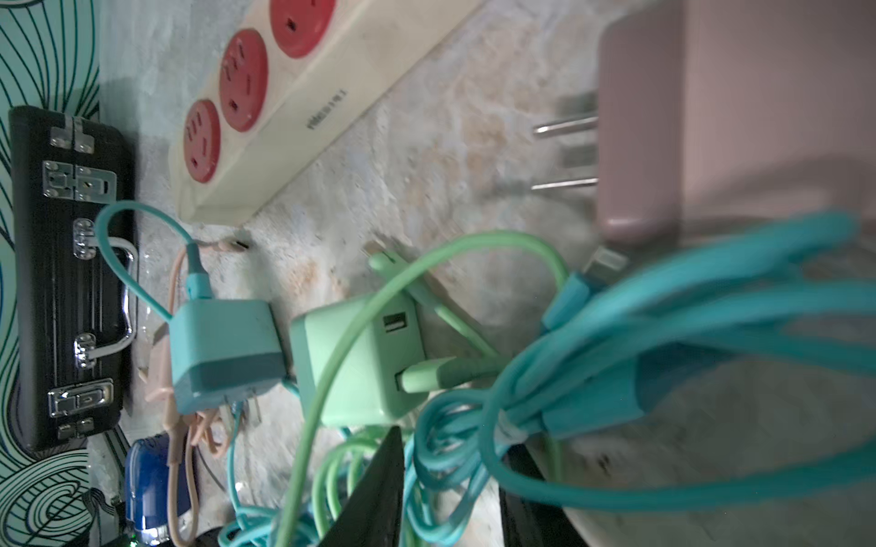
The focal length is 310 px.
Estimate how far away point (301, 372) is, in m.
0.12
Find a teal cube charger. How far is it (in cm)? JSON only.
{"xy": [226, 354], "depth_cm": 14.4}
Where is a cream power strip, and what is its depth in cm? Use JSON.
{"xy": [315, 58], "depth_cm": 10.3}
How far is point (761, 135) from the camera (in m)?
0.06
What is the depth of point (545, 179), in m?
0.09
